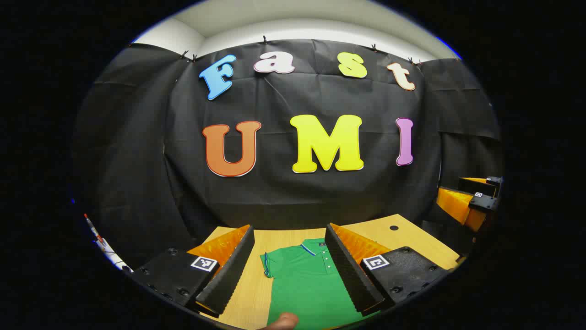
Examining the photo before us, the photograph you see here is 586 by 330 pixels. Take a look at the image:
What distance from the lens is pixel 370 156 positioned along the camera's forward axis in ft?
2.090

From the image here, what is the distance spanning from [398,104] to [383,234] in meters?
0.781

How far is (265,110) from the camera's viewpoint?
641 millimetres

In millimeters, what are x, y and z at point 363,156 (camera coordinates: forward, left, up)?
(634, -343, 61)

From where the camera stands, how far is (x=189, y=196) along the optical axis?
0.637 meters

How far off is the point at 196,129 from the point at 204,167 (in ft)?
0.787

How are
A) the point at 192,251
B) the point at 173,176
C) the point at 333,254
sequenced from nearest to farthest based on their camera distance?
the point at 192,251 → the point at 333,254 → the point at 173,176

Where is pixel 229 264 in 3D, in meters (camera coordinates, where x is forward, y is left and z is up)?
(0.072, 0.042, -0.073)

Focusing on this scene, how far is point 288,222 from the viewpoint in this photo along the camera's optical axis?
0.661 metres

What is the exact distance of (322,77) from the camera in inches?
23.53

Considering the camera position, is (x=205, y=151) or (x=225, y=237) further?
(x=205, y=151)

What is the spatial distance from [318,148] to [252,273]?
0.624 metres

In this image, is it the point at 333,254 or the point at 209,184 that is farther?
the point at 209,184

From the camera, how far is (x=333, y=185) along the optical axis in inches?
25.25

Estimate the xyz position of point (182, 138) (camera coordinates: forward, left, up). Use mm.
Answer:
(590, 562, 174)

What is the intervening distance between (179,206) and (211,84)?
0.797m

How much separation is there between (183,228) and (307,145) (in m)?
0.855

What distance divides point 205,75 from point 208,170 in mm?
658

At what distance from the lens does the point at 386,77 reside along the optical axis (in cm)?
59.5

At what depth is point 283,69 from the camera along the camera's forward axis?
58.9 centimetres

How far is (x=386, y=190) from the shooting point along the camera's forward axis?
0.636 metres

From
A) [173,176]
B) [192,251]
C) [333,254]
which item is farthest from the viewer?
[173,176]
